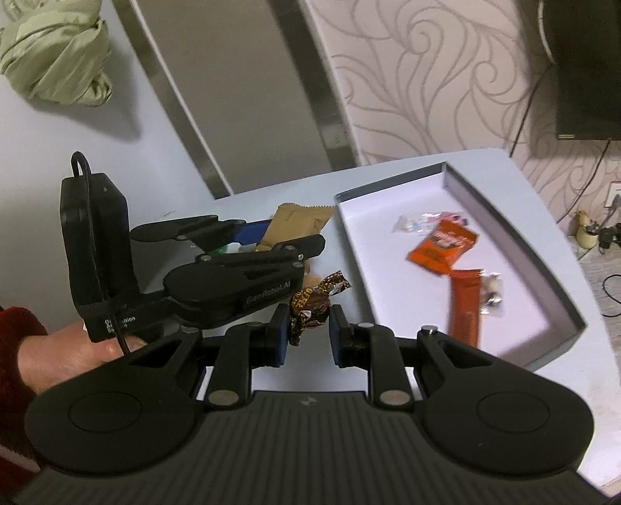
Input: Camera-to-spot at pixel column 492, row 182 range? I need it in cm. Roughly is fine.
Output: 37 centimetres.
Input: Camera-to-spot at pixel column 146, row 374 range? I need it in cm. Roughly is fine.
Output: 6 centimetres.
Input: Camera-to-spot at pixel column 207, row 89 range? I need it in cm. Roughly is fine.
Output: 54 centimetres.
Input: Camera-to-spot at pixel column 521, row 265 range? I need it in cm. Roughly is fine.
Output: 24 centimetres.
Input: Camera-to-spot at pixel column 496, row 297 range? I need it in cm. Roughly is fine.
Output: 23 centimetres.
